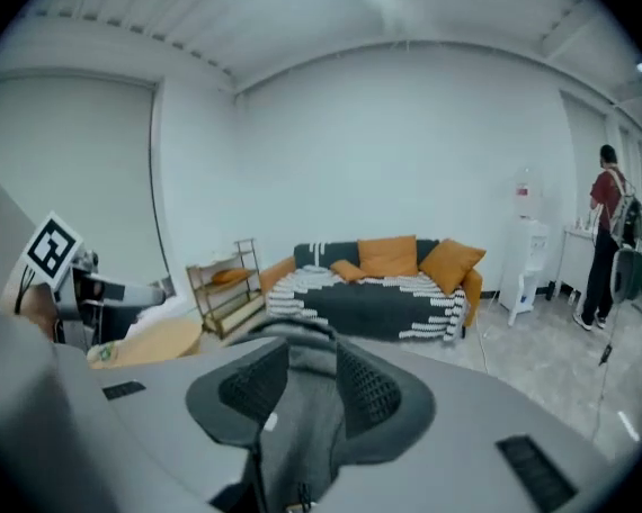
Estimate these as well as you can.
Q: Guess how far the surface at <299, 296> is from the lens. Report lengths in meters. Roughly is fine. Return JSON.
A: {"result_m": 1.66}
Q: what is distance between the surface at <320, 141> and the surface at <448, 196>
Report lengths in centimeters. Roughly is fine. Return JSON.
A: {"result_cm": 177}
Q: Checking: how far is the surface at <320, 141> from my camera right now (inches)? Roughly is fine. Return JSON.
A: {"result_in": 80}
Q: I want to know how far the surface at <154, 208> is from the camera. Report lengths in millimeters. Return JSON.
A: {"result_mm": 1487}
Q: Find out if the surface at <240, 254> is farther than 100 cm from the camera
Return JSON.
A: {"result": true}
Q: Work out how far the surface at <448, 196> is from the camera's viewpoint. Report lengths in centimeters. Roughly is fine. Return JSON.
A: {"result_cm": 174}
